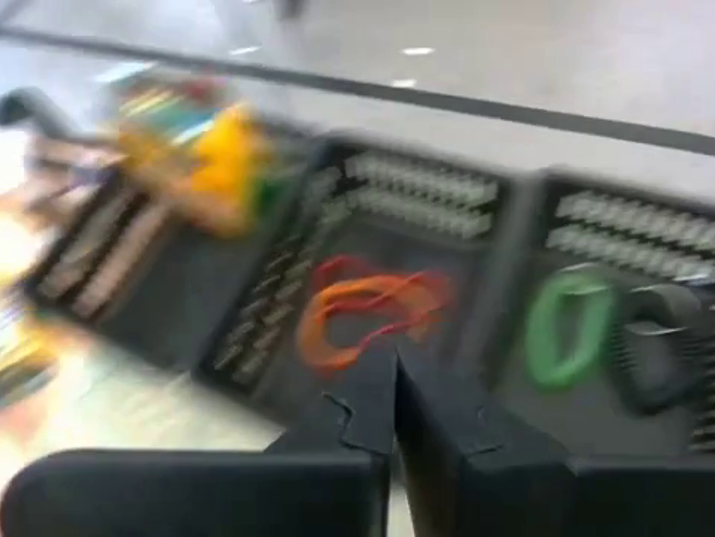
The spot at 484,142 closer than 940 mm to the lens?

no

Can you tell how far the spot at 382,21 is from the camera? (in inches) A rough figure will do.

approximately 76 in

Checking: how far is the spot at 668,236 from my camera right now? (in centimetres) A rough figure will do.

approximately 23 cm

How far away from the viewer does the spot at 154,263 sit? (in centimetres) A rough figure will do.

approximately 31 cm

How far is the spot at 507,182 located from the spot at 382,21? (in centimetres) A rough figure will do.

approximately 194 cm

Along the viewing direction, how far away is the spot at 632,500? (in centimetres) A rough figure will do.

approximately 3 cm

